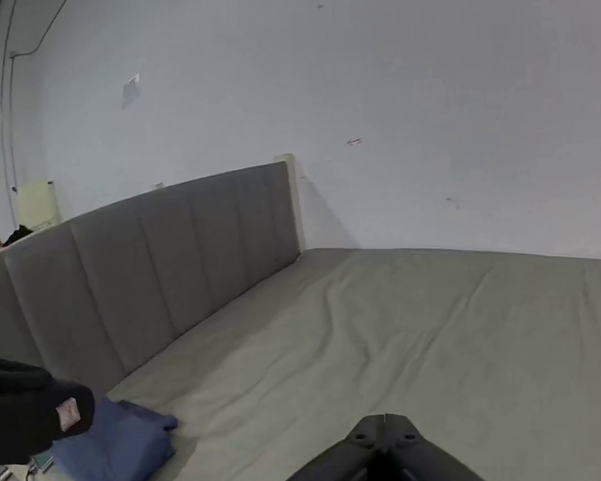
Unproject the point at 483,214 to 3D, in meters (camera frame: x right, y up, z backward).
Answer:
(0.575, 0.099, -0.886)

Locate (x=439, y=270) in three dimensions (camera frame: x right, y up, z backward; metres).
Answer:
(0.387, -0.078, -0.818)

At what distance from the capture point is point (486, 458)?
10.20 inches

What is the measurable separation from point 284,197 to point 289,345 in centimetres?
64.6

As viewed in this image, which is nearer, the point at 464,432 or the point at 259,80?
the point at 464,432

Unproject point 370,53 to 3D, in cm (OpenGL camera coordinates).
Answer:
(19.4, 63.8, -93.6)

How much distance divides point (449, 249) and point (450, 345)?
56.2cm

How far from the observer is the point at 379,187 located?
1054 mm

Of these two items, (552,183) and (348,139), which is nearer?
(552,183)

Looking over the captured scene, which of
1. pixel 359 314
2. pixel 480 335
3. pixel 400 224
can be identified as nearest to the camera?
pixel 480 335

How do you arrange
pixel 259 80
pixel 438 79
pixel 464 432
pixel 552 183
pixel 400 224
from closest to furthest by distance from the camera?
pixel 464 432 → pixel 552 183 → pixel 438 79 → pixel 400 224 → pixel 259 80

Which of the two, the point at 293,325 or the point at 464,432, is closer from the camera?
the point at 464,432

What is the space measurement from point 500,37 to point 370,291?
2.842 feet

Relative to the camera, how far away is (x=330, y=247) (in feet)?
4.017

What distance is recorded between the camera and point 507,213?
839 millimetres

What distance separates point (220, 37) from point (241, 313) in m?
1.193

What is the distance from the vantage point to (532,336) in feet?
1.456

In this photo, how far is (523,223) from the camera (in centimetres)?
81.6

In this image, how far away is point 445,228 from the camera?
96.6 cm

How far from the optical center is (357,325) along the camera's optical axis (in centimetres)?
62.7

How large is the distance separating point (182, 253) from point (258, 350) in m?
0.326

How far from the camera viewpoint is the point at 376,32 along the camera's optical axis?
2.964 ft

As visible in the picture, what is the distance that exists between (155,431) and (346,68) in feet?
3.665
